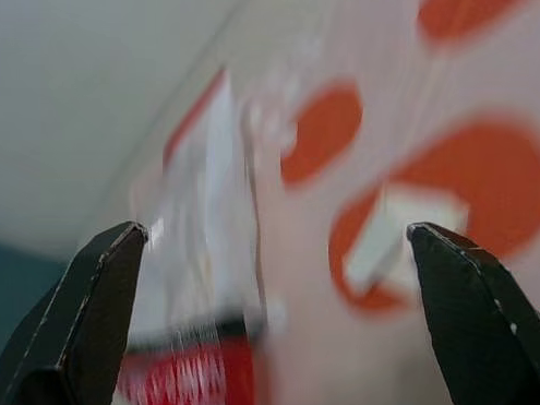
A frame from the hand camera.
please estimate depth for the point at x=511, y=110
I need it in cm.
13.8 centimetres
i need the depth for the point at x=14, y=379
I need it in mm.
61 millimetres
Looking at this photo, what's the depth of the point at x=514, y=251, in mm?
124 millimetres
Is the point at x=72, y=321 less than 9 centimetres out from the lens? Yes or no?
yes
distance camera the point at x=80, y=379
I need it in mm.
67 millimetres
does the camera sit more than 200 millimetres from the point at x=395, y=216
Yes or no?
no
